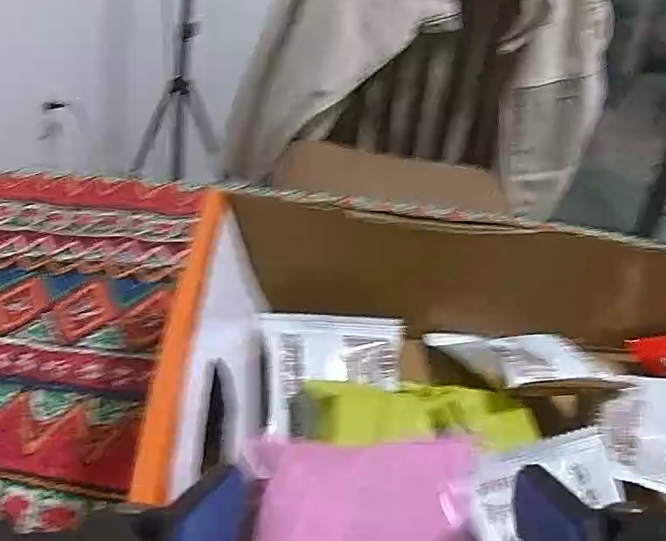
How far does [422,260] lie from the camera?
0.988ft

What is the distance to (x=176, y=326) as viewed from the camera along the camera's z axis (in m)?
0.20

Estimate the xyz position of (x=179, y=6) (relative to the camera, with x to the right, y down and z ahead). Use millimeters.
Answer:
(-365, -621, 1421)

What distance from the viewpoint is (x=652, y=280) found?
30.9cm

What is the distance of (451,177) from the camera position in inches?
41.41

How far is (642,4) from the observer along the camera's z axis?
2063 mm

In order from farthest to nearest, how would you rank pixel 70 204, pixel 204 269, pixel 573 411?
pixel 70 204 → pixel 573 411 → pixel 204 269

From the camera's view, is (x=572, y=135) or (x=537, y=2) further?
(x=572, y=135)

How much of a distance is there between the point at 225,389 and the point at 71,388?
0.09 m

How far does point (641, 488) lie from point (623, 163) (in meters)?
2.11

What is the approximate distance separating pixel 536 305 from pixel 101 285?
221 millimetres

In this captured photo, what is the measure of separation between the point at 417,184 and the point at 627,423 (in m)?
0.78

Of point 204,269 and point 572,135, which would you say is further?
point 572,135

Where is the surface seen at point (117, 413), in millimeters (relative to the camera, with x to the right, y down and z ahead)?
(-89, 57, 254)

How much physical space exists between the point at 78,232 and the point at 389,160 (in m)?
0.76

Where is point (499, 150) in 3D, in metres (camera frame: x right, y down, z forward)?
(0.286, -0.211, 1.098)

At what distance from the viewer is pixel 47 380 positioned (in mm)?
263

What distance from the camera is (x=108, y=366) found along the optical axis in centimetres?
27.6

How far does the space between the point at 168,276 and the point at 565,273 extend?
204 mm

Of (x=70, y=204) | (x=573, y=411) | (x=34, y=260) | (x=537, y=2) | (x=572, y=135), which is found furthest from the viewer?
(x=572, y=135)

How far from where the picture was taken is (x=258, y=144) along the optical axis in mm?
1073

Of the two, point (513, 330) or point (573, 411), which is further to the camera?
point (513, 330)

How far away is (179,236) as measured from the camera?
37.4 centimetres
